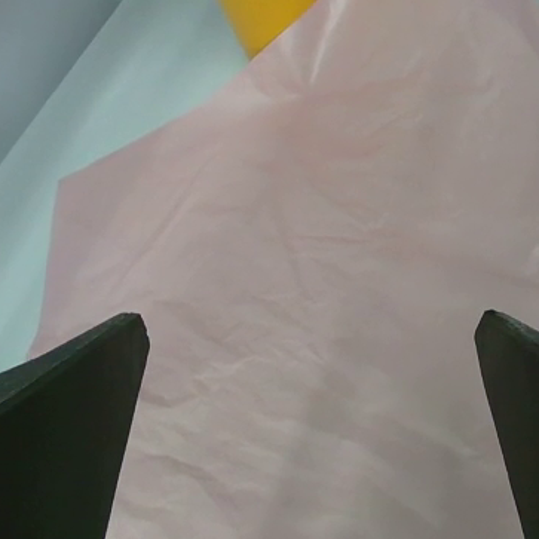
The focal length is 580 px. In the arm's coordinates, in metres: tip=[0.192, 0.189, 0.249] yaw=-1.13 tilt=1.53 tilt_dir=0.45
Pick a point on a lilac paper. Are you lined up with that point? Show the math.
Lilac paper: at (417, 165)
Where the gripper would land, going straight down: (477, 512)
Error right in the picture: about -0.001 m
Error up in the picture: about 0.263 m
Picture right, in the arm's axes = (cos(yaw), sin(yaw)) = (cos(-1.13), sin(-1.13)) = (0.427, -0.904)
Picture up, in the arm's axes = (-sin(yaw), cos(yaw)) = (0.904, 0.427)
Move = error right * picture right + error up * picture up = -0.001 * (0.427, -0.904) + 0.263 * (0.904, 0.427) = (0.237, 0.113) m
New position = tip + move = (0.192, 0.189) + (0.237, 0.113) = (0.429, 0.302) m
Distance to move = sqrt(0.237^2 + 0.113^2) = 0.263 m
Lined up (within 0.02 m)? 0.263 >= 0.02, so no
